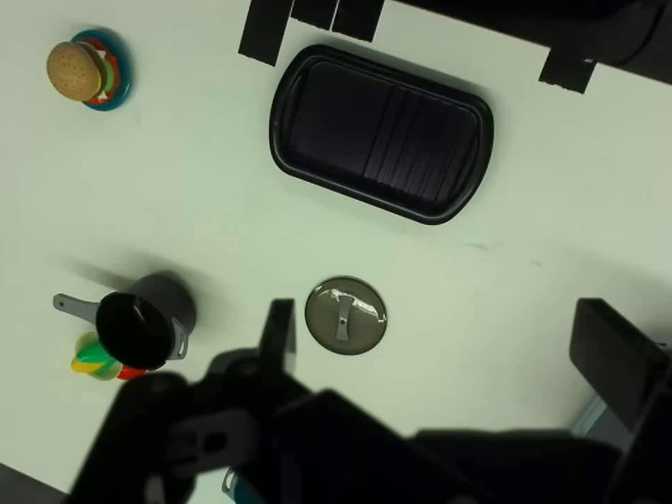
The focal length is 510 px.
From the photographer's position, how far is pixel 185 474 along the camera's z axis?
4.41 inches

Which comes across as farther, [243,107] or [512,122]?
[243,107]

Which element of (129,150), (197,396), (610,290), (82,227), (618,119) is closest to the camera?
(197,396)

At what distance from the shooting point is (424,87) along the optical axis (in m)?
0.57

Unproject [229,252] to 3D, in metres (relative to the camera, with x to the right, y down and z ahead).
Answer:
(-0.146, 0.000, 0.704)

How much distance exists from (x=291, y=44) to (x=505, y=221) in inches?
12.93

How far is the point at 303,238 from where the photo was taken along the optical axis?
0.68 meters

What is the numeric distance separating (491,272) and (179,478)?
570mm

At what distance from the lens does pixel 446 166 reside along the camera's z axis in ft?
1.94

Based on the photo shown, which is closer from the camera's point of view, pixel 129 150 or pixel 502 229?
pixel 502 229

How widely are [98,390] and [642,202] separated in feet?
2.67

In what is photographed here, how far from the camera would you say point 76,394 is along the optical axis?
2.742 ft

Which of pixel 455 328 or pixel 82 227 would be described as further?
pixel 82 227

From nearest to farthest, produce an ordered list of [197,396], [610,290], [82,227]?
1. [197,396]
2. [610,290]
3. [82,227]

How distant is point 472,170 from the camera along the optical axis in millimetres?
583

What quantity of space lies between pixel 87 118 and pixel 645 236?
70.9cm

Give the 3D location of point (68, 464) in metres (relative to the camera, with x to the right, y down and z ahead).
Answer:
(-0.460, 0.366, 0.879)

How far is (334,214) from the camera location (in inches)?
25.81

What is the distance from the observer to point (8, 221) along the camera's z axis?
0.77 m

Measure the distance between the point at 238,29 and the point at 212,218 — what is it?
0.789ft

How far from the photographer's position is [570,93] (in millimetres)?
558

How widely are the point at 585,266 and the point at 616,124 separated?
0.16 m

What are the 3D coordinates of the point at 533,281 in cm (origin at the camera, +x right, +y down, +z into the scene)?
(23.9, 3.6, 62.6)
